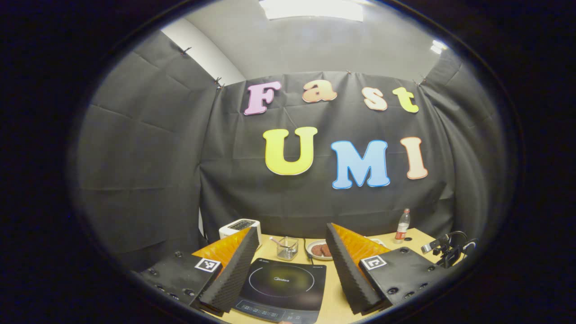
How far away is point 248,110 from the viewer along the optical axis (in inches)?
40.16

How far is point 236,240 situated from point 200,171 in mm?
1044

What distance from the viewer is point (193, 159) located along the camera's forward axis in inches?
35.34

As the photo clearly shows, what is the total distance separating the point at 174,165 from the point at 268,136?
2.255ft

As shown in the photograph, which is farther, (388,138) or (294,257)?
(388,138)

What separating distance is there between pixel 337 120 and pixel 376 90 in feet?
1.645

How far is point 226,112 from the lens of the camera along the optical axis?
1056mm

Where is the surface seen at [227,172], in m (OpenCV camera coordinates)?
(-0.423, 0.066, 0.928)

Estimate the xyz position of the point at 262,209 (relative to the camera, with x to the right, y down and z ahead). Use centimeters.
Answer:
(-16.9, 32.6, 86.0)

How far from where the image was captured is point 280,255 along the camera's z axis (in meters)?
0.541

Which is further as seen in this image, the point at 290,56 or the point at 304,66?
the point at 304,66

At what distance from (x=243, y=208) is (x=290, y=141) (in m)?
0.589

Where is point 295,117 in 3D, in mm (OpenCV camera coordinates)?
(45, -357, 926)

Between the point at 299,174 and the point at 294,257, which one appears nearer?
the point at 294,257

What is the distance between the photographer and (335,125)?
86.4cm

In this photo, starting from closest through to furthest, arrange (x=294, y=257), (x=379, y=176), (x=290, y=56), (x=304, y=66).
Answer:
1. (x=294, y=257)
2. (x=379, y=176)
3. (x=290, y=56)
4. (x=304, y=66)

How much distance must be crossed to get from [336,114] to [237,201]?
93.6 centimetres

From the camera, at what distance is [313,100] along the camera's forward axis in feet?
3.028

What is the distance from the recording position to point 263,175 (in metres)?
0.889

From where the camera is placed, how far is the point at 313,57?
1681 mm

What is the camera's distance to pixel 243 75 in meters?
2.103

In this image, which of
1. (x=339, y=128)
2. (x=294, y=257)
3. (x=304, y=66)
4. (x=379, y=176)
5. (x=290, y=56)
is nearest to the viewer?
(x=294, y=257)

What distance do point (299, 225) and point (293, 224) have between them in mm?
36
